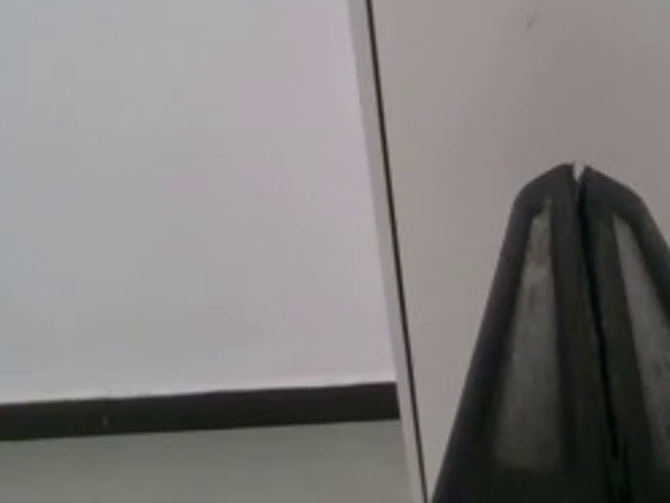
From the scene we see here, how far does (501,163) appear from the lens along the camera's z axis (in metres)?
0.497

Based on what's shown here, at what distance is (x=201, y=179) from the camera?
873mm

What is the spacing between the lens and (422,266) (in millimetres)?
552

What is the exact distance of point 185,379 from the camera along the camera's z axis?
1.083 metres

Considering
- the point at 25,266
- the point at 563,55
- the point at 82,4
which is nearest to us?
the point at 563,55

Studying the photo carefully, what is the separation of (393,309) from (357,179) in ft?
0.974

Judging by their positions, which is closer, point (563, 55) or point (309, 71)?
point (563, 55)

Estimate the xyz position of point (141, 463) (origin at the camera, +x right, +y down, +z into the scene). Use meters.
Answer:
(-0.223, 0.253, 1.121)

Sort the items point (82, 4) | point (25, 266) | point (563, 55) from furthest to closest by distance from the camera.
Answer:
point (25, 266) → point (82, 4) → point (563, 55)

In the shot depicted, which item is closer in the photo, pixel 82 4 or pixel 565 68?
pixel 565 68

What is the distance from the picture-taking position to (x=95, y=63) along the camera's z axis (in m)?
0.795

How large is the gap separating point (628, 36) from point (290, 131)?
0.431 m

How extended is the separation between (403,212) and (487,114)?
8.2cm

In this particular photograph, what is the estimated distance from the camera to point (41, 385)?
43.36 inches

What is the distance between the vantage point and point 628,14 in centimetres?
42.9

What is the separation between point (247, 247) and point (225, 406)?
26.2 centimetres

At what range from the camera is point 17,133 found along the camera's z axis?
2.797ft

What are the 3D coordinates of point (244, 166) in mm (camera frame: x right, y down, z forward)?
(-80, -80, 856)

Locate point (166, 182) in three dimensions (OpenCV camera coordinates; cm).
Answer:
(-15.4, -6.6, 87.9)

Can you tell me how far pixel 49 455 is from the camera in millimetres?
1150

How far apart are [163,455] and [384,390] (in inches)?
10.99

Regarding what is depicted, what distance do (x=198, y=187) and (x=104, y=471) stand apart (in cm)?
42.7

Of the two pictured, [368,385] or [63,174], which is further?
[368,385]
